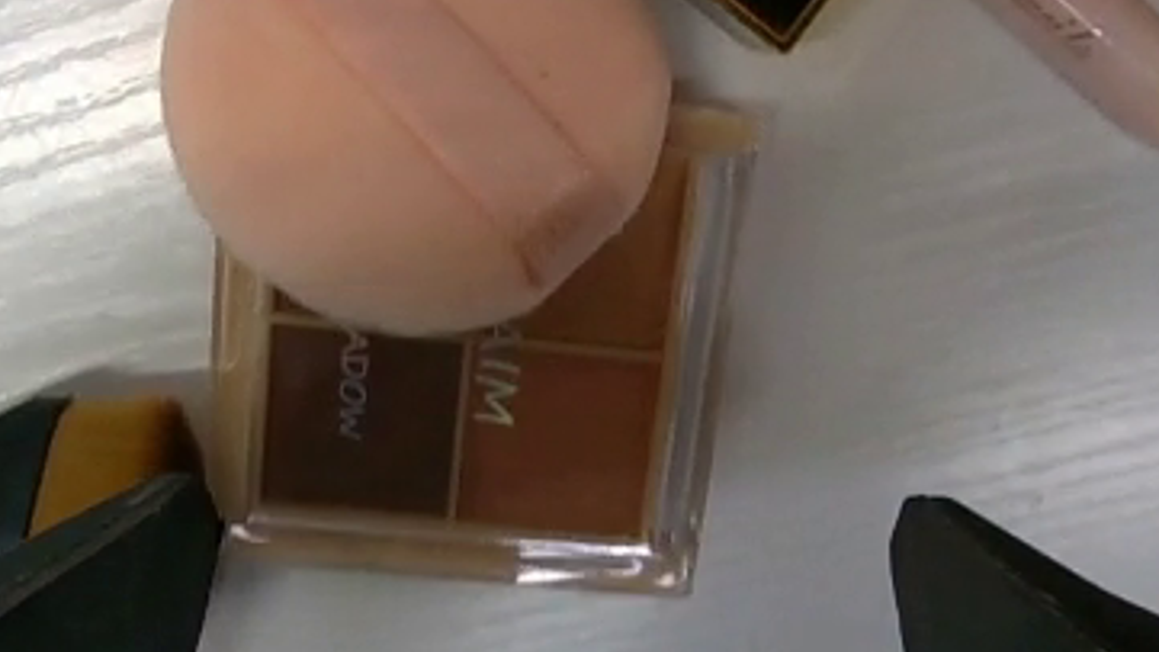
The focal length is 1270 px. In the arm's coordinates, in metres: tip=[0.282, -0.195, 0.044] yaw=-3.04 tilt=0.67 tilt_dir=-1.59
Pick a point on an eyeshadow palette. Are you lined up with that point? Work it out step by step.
Eyeshadow palette: at (528, 451)
Spot straight below the gripper: (537, 460)
Gap right in the picture: about -0.001 m
Gap up in the picture: about 0.002 m
Picture right, in the arm's axes = (cos(yaw), sin(yaw)) = (cos(-3.04), sin(-3.04)) = (-0.995, -0.101)
Picture up, in the arm's axes = (-sin(yaw), cos(yaw)) = (0.101, -0.995)
Move = gap right * picture right + gap up * picture up = -0.001 * (-0.995, -0.101) + 0.002 * (0.101, -0.995) = (0.001, -0.002) m
Target = tip + move = (0.282, -0.195) + (0.001, -0.002) = (0.283, -0.197) m
Distance to move = sqrt(0.001^2 + (-0.002)^2) = 0.002 m
Lined up (within 0.02 m)? 0.002 < 0.02, so yes
